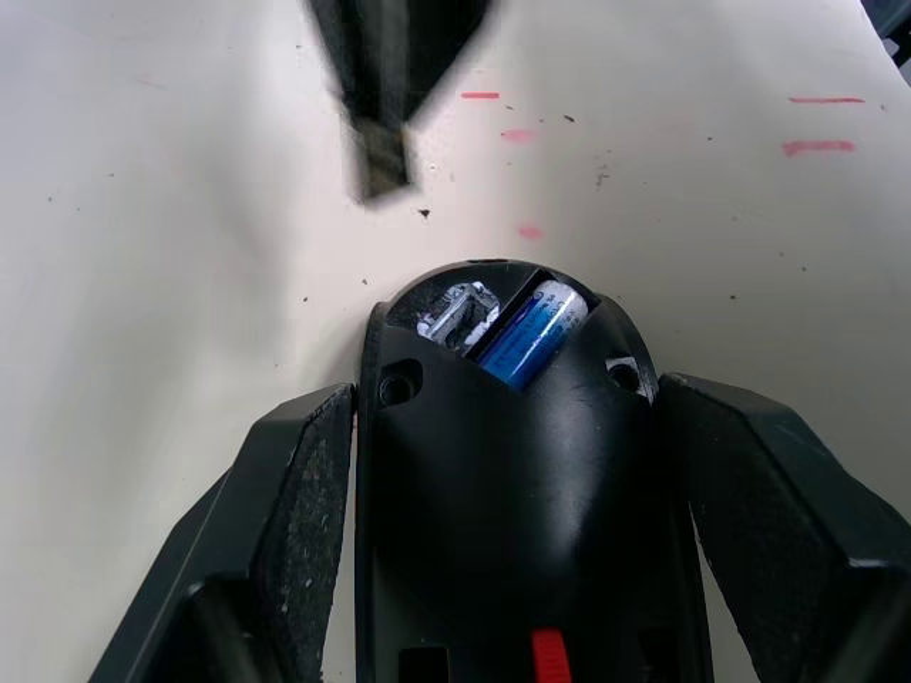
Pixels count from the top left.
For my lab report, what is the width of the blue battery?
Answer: 0.010 m
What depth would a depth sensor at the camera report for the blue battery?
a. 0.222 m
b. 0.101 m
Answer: b
